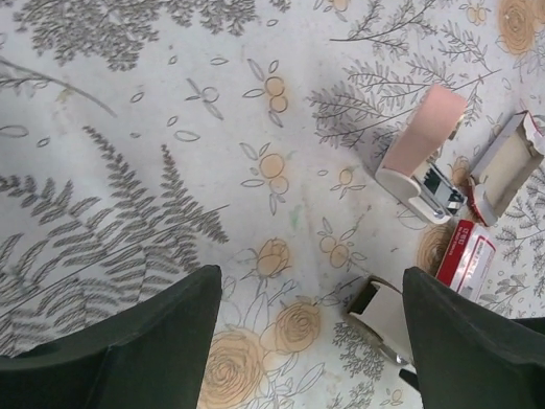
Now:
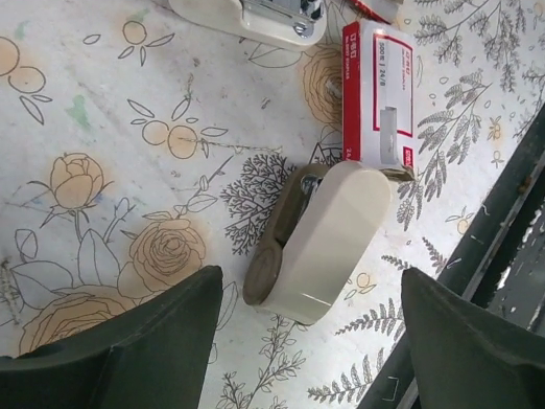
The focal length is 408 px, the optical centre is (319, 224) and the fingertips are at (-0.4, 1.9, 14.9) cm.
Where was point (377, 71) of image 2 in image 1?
[471, 260]
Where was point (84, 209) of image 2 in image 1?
[267, 278]
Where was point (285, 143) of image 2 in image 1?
[393, 280]
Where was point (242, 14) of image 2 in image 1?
[415, 196]
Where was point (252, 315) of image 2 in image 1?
[323, 391]
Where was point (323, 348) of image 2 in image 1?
out of view
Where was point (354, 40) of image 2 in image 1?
[465, 233]
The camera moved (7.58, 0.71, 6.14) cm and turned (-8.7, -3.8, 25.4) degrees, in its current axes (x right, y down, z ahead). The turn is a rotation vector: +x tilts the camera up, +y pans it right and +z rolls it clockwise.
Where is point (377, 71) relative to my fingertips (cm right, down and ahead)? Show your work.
In image 1: (471, 260)
Lens distortion: small
Without the rotation = (471, 260) rotated by (8.7, 3.8, -25.4) degrees = (491, 123)
Shift in x = 491 - 377 = 114 px
Pixels from centre = 491 - 319 = 172 px
Depth = (focal length * move right - pixels from centre * move ahead) / shift = (408 * 7.58 - 172 * 6.14) / 114 = (3092.64 - 1056.08) / 114 = 2036.56 / 114 = 17.9 cm
Right of the camera = (x - centre x) * depth / focal length = (377 - 319) * 17.9 / 408 = 2.5 cm
Down from the camera = (y - centre y) * depth / focal length = (71 - 224) * 17.9 / 408 = -6.7 cm
From the fingertips = (right, down, depth) - fingertips = (2.5, -6.7, 17.9) - (-0.4, 1.9, 14.9) = (2.9, -8.6, 3.0) cm
Between the fingers? no
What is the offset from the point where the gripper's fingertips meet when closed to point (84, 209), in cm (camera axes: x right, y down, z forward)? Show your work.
In image 1: (267, 278)
Lens distortion: small
Without the rotation = (267, 278) rotated by (8.7, 3.8, -25.4) degrees = (308, 228)
Shift in x = 308 - 84 = 224 px
Pixels from centre = 308 - 319 = -11 px
Depth = (focal length * move right - pixels from centre * move ahead) / shift = (408 * 7.58 - (-11) * 6.14) / 224 = (3092.64 - (-67.54)) / 224 = 3160.18 / 224 = 14.1 cm
Right of the camera = (x - centre x) * depth / focal length = (84 - 319) * 14.1 / 408 = -8.1 cm
Down from the camera = (y - centre y) * depth / focal length = (209 - 224) * 14.1 / 408 = -0.5 cm
From the fingertips = (right, down, depth) - fingertips = (-8.1, -0.5, 14.1) - (-0.4, 1.9, 14.9) = (-7.7, -2.4, -0.8) cm
Between the fingers? no
